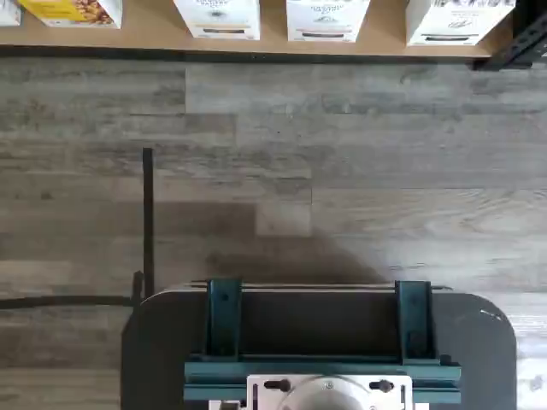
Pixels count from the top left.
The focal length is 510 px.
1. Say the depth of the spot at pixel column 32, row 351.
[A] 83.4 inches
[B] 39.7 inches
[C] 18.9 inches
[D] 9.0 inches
B
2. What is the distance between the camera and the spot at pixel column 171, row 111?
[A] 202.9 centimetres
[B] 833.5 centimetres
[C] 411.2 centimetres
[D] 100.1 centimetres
D
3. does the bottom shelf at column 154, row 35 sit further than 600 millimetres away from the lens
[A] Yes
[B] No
A
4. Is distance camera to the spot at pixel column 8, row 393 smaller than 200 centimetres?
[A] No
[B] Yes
B
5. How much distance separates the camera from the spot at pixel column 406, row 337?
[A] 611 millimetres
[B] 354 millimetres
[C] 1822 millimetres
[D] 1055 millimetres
A
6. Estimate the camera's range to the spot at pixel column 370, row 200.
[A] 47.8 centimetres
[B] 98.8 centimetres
B
